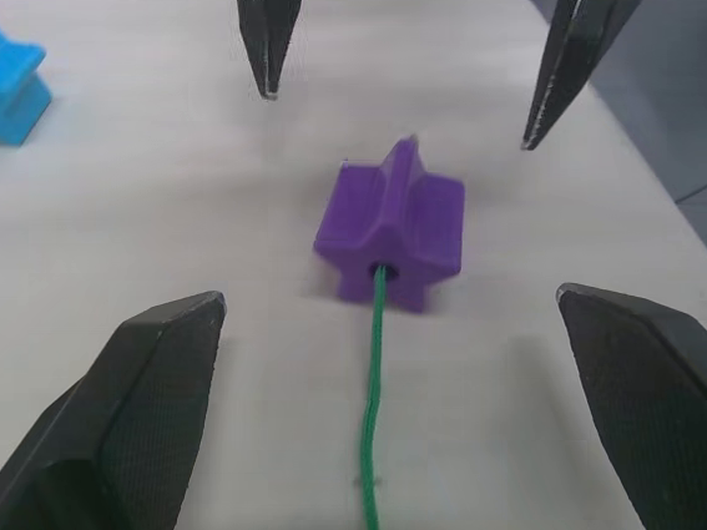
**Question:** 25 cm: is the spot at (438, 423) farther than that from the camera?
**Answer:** no

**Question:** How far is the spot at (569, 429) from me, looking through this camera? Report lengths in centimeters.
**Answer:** 10.5

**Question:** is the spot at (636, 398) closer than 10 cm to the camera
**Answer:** yes

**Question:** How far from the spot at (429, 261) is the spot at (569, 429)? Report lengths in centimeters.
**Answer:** 4.7

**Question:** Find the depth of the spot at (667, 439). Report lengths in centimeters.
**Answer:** 6.8

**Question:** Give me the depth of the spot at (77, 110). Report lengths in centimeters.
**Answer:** 17.5

